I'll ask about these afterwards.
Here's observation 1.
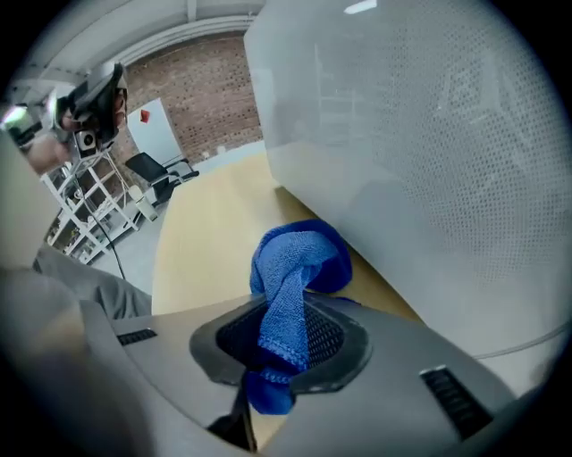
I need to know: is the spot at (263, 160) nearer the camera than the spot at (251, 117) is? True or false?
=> true
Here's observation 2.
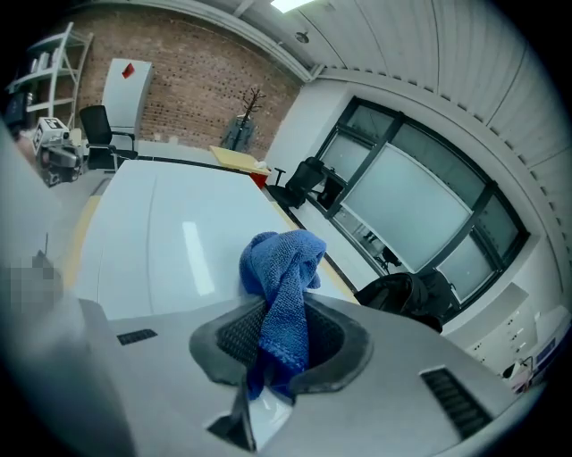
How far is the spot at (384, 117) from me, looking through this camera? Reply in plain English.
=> 1.62 metres, roughly.
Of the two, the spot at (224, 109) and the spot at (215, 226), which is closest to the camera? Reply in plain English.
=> The spot at (215, 226), I think.
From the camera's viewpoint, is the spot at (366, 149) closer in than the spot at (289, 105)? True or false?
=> true
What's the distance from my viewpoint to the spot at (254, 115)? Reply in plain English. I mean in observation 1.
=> It's 2.16 metres away.
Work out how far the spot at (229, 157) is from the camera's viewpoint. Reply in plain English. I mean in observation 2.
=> It's roughly 1.36 metres from the lens.
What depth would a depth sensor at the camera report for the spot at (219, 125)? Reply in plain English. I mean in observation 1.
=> Roughly 2.01 metres from the viewpoint.
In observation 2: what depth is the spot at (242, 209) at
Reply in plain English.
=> It's about 0.23 metres away.
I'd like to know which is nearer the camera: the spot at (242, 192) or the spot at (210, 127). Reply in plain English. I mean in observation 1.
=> That would be the spot at (242, 192).
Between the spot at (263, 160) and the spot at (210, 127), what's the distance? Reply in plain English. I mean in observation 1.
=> I get 2.51 metres.
